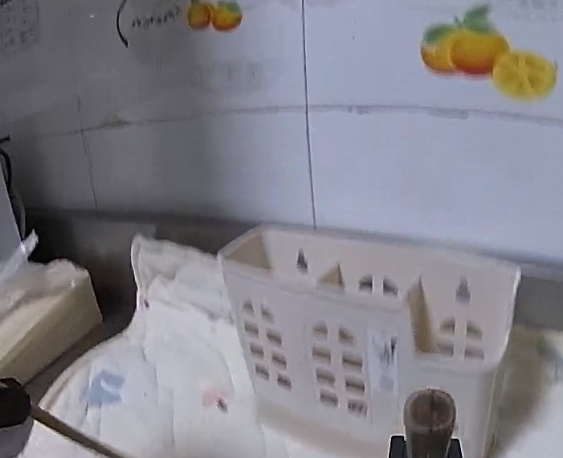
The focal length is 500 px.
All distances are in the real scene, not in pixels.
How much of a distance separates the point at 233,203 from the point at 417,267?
9.32 inches

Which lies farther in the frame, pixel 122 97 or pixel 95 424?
pixel 122 97

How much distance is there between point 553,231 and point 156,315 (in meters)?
0.404

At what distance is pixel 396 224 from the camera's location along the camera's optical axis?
1.345ft

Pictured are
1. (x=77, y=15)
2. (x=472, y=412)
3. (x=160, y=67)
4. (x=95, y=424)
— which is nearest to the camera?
(x=472, y=412)

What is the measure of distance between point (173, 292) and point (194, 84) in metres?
0.212

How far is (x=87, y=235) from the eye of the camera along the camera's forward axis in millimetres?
620

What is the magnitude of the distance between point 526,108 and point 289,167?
212 millimetres

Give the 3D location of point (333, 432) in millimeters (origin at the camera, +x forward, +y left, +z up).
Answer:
(333, -34, -145)

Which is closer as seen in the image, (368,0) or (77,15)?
(368,0)

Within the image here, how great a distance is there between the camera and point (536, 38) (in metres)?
0.297

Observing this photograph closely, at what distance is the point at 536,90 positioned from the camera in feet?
1.017

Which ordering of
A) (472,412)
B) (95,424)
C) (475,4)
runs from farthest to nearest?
1. (95,424)
2. (475,4)
3. (472,412)

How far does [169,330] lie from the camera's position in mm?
508

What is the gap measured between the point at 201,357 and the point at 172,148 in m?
0.218

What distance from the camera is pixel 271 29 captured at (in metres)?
0.408

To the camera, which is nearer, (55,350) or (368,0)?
(368,0)

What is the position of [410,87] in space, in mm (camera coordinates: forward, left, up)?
(362, -93, 111)

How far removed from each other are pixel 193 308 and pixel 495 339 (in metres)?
0.319

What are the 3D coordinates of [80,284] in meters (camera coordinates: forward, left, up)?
(0.576, 0.251, -0.055)

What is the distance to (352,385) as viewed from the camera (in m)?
0.303

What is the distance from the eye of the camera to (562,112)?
11.99 inches

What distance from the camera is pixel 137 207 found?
0.587 metres
